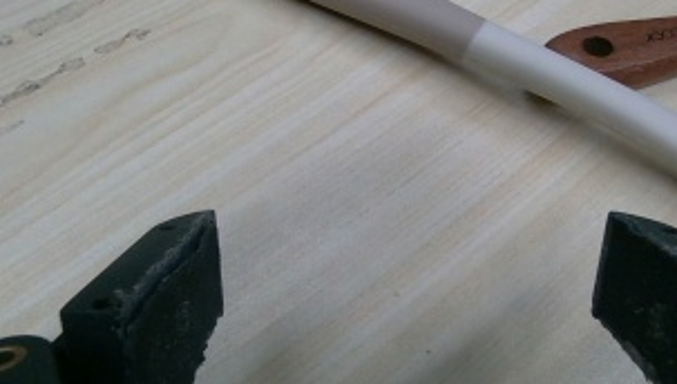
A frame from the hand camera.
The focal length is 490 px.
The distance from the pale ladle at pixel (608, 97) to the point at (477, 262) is 2.4 inches.
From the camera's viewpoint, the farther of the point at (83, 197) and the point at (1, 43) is the point at (1, 43).
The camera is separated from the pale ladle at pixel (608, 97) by 5.3 inches.
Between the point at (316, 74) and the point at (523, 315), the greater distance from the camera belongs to the point at (316, 74).
